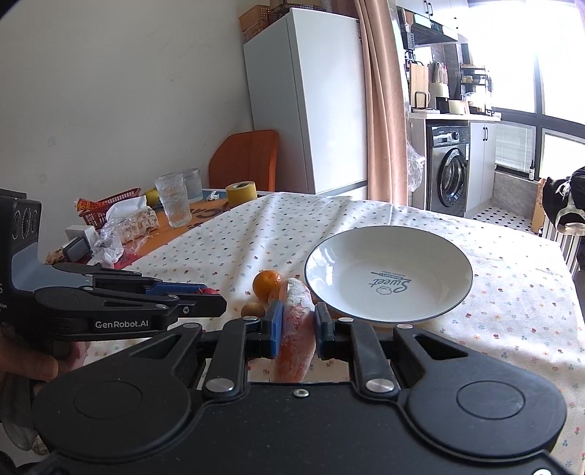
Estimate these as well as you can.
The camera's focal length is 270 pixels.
camera range to pixel (164, 268): 17.4 inches.
farther-by pixel (219, 118) vs pixel (530, 246): 40.1 inches.
pixel (249, 99) depth from viewpoint: 55.7 inches.
pixel (339, 237) depth value: 15.6 inches.
range delta pixel (508, 80) minus pixel (231, 251): 49.2 inches.
